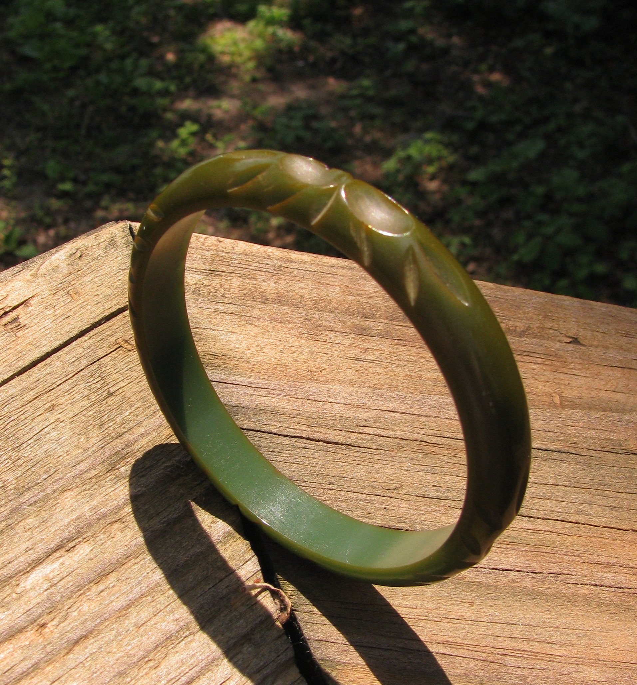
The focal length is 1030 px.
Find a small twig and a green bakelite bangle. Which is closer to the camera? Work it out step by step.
Small twig: at (274, 594), depth ≈ 18.1 cm
Green bakelite bangle: at (419, 301), depth ≈ 14.3 cm
Depths: 14.3 < 18.1
Closer to the camera: green bakelite bangle
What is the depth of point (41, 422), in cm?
19.3
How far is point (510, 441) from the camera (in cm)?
14.8
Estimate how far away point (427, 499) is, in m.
0.197
